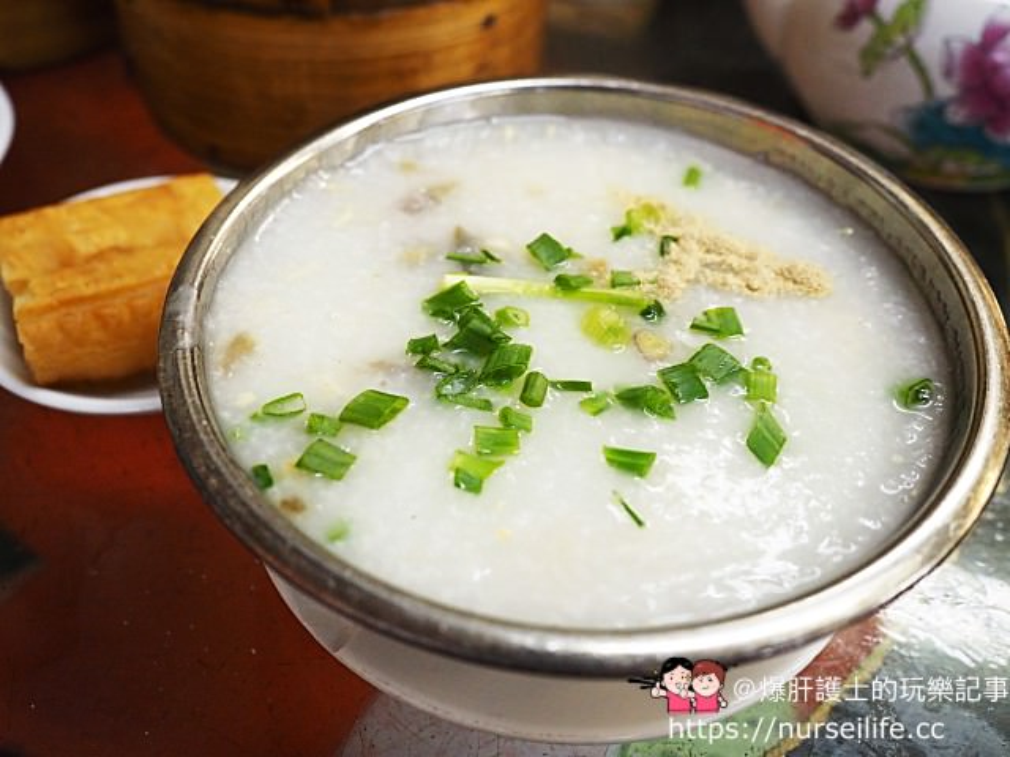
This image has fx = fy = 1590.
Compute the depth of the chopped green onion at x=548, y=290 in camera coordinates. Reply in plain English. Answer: It's about 335 mm away.
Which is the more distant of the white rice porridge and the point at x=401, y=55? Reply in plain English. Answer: The point at x=401, y=55 sits farther back.
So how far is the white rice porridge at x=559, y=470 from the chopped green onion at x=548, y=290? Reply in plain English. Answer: Close to 51 mm.
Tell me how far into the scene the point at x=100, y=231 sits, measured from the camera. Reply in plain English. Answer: Its depth is about 397 mm.
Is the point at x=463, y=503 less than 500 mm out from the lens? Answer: yes
